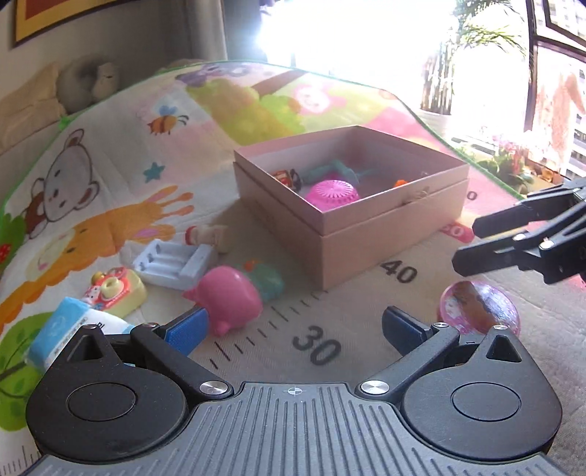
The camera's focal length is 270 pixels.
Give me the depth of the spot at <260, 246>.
Approx. 26.1 cm
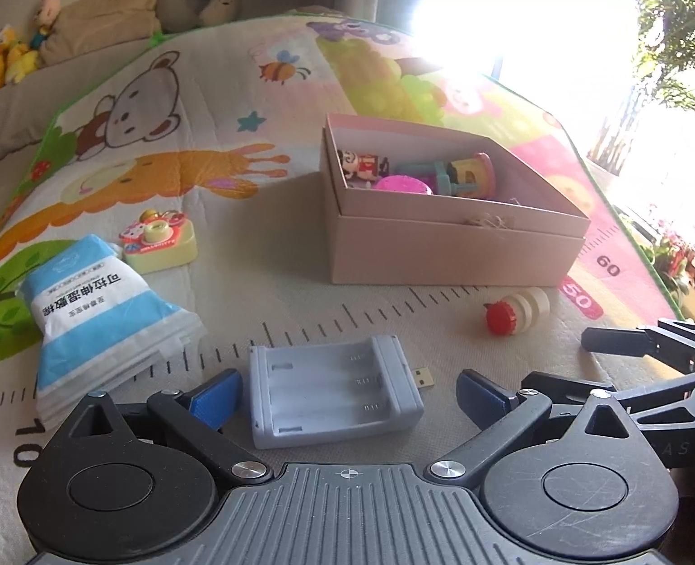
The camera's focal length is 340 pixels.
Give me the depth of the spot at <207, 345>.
Approx. 17.1 cm
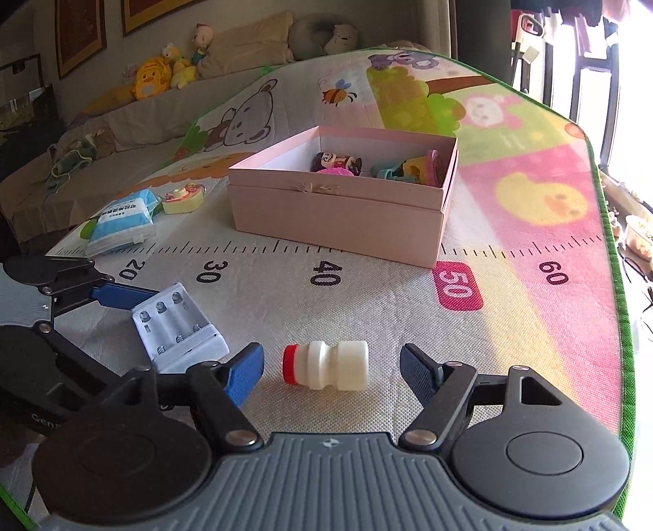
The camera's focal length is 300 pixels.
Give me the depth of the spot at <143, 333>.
Approx. 17.6 cm
